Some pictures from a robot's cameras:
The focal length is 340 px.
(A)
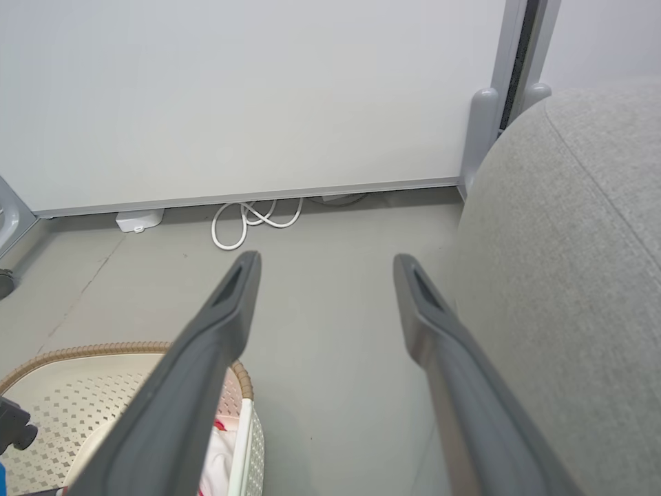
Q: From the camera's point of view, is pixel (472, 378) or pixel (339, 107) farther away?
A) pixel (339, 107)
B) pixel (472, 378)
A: A
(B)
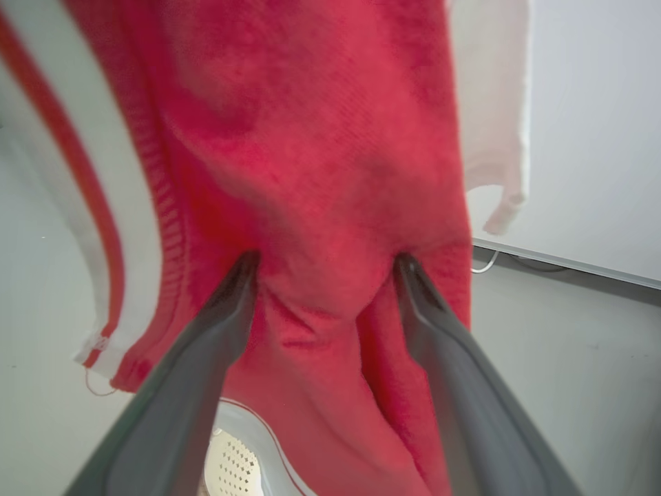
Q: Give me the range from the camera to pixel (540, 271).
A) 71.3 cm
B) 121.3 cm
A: A
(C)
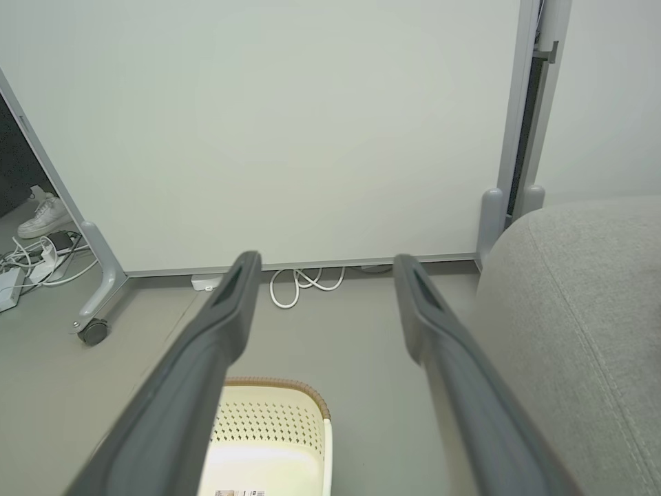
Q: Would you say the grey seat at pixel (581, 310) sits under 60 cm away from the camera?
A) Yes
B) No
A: A
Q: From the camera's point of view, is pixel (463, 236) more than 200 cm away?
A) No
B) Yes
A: A
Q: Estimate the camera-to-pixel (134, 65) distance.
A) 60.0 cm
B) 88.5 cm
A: A
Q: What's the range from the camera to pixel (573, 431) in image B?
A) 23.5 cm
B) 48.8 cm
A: B
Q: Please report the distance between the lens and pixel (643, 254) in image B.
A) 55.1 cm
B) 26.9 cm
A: A
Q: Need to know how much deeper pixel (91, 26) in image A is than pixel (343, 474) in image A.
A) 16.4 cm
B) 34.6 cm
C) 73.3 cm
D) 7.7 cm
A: D
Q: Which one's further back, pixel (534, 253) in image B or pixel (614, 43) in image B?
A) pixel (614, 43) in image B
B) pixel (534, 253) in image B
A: B
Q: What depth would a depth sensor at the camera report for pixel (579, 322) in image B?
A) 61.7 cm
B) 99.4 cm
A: A
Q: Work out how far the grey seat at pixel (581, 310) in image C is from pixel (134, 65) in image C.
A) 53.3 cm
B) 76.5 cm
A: B
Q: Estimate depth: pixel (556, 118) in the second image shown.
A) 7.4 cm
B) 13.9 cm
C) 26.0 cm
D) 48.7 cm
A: D
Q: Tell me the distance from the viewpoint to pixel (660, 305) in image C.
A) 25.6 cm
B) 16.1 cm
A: A
